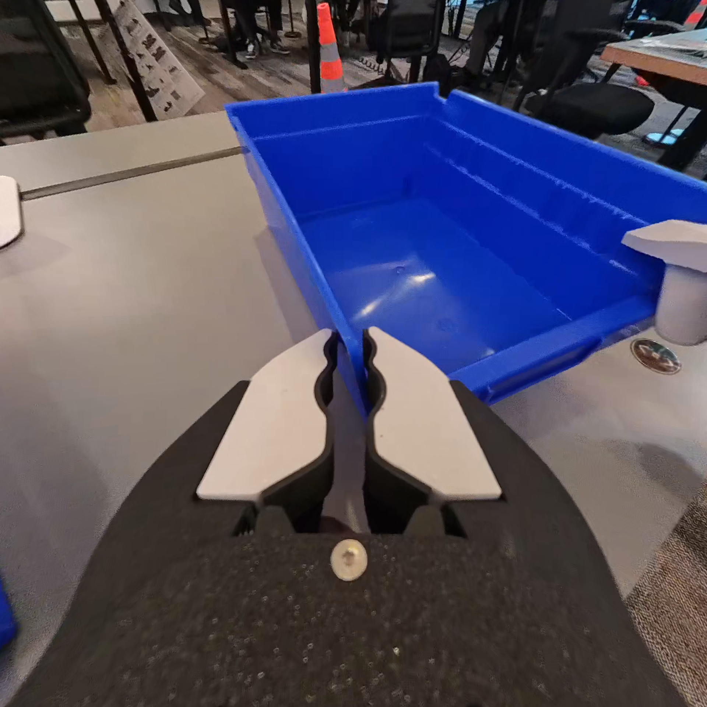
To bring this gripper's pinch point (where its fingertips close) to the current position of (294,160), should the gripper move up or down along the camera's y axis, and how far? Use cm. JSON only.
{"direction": "up", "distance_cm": 17.7}

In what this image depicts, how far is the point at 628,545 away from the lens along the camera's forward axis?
161mm

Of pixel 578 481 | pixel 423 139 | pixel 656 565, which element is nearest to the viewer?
pixel 578 481

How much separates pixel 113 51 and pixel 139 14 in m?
0.232

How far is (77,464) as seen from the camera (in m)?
0.176

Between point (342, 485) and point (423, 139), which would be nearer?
point (342, 485)

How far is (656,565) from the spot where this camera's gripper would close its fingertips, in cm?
109.4

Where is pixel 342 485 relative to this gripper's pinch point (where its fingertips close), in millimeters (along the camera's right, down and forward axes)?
(-5, 87, 31)

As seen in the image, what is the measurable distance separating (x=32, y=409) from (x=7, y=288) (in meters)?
0.143

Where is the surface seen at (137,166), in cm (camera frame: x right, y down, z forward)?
(-28.7, -24.8, 39.3)

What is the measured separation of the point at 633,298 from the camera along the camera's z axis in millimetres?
171

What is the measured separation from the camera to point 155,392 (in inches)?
8.07

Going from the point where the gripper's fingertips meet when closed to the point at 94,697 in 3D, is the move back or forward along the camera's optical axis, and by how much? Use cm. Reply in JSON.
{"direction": "back", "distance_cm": 10.7}

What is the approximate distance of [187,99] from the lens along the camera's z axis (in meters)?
1.751

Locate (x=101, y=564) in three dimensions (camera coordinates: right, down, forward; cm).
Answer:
(-4.4, 3.7, 5.2)

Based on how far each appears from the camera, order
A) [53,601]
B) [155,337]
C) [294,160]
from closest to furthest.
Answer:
[53,601] < [155,337] < [294,160]

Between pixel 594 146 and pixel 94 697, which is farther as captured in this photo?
pixel 594 146

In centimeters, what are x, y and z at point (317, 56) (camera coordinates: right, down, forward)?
(-27.3, -223.2, 223.0)

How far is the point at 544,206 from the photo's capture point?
0.228 metres

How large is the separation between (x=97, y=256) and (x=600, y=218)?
0.421 meters

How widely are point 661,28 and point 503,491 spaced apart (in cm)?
242.8

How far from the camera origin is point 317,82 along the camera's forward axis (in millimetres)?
2288

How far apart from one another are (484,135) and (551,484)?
0.301 metres

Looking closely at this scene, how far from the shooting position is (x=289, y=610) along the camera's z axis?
0.044 m

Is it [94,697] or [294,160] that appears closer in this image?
[94,697]

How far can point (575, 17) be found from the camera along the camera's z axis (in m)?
1.276

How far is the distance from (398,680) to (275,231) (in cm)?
26.7
